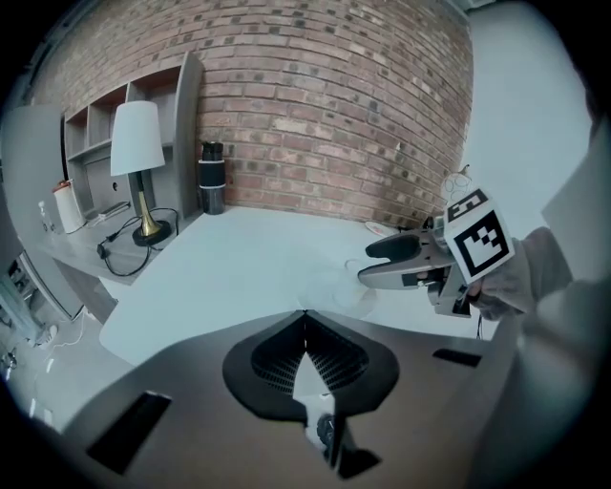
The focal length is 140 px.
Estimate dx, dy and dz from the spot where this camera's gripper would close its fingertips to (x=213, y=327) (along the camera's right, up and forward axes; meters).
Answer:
(-0.144, -0.071, 0.065)

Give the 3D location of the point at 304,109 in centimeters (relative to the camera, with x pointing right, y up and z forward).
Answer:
(-0.4, 49.2, 41.4)

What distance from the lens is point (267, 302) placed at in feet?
0.780

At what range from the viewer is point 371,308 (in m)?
0.265

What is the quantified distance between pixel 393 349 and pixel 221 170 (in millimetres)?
572

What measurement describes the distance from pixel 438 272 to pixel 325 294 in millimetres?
197

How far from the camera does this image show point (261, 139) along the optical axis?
45.8cm

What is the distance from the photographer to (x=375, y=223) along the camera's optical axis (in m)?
0.711

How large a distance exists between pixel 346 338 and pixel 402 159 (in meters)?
0.788

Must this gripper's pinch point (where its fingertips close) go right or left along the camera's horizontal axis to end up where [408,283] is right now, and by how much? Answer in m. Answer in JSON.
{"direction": "right", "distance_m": 0.116}

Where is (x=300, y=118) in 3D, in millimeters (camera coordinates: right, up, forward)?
(-18, 460, 433)

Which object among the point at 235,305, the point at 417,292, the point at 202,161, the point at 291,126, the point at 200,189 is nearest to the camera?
the point at 235,305

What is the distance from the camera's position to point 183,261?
0.265 meters

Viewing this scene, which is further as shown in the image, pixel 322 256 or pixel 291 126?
pixel 291 126

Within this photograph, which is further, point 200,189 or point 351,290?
point 200,189

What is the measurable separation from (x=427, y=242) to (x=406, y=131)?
0.660m

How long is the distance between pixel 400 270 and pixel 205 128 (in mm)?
722

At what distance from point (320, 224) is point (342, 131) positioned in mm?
388

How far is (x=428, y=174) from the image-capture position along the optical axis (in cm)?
59.0

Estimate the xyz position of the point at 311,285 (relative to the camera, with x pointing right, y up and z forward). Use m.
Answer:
(0.013, -0.086, 0.292)

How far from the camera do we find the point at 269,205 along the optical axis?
0.604 m

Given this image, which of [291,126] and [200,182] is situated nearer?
[200,182]

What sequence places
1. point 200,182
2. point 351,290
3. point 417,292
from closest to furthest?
point 351,290, point 417,292, point 200,182

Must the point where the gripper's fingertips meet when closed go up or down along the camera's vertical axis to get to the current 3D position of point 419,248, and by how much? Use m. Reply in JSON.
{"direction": "up", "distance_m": 0.047}

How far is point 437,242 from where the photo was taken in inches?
5.23

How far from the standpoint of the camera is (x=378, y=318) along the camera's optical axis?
9.59 inches

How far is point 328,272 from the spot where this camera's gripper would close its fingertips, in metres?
0.231
